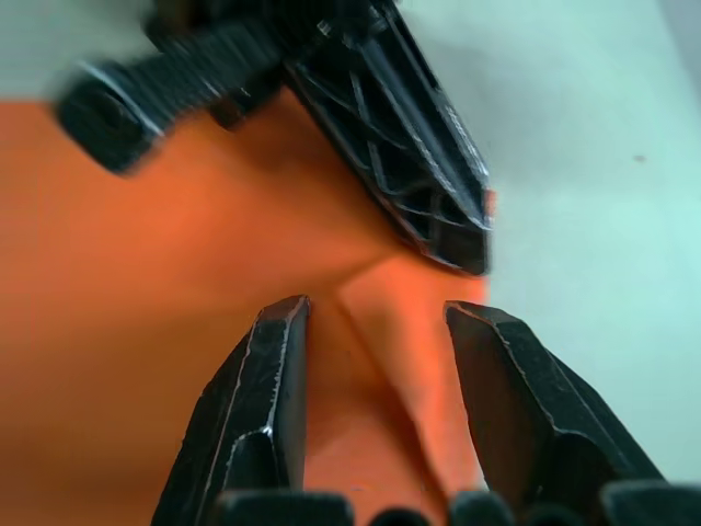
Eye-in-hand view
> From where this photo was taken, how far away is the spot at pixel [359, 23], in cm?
8.7 centimetres
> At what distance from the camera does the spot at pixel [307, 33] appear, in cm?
9.0 centimetres
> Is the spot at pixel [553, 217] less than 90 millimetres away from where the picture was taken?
no
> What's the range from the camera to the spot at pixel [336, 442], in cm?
9.5 centimetres
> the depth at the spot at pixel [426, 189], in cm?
10.3 centimetres
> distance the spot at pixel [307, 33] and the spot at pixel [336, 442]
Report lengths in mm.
89 millimetres
